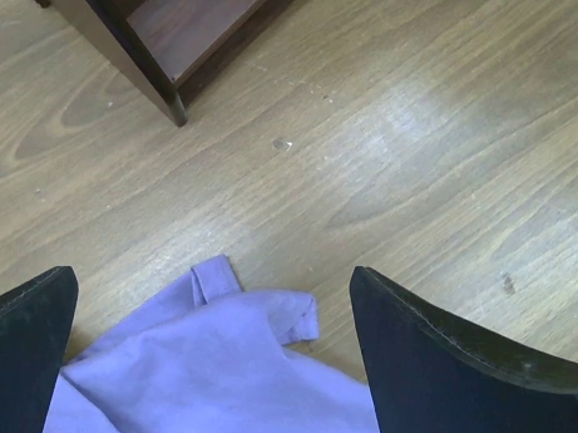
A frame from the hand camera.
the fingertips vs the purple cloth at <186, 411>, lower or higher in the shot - higher
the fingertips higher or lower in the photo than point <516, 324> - higher
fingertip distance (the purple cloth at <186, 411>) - 14 centimeters
